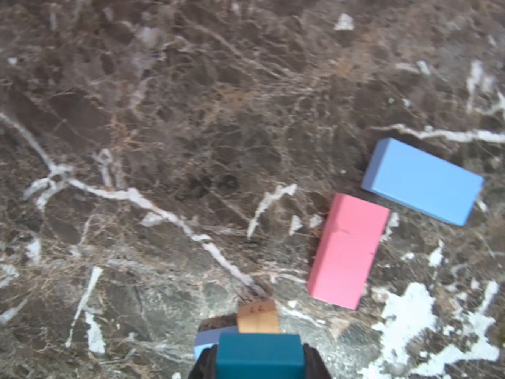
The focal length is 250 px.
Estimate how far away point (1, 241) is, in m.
0.155
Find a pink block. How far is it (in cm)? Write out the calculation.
Position in the image: (357, 219)
Edges: (329, 302), (363, 200)
Span in pixels = sqrt((363 - 329)^2 + (302 - 200)^2) = 108 px
True span ≈ 5.9 cm
Distance from the camera = focal length * true span / span in pixels = 250 * 5.9 / 108 = 13.7 cm
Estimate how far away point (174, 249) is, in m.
0.159
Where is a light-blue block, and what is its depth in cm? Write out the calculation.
Position in the image: (408, 176)
Edges: (371, 160), (474, 203)
Span in pixels = sqrt((474 - 371)^2 + (203 - 160)^2) = 112 px
True span ≈ 6.4 cm
Distance from the camera = focal length * true span / span in pixels = 250 * 6.4 / 112 = 14.3 cm
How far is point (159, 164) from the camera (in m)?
0.152
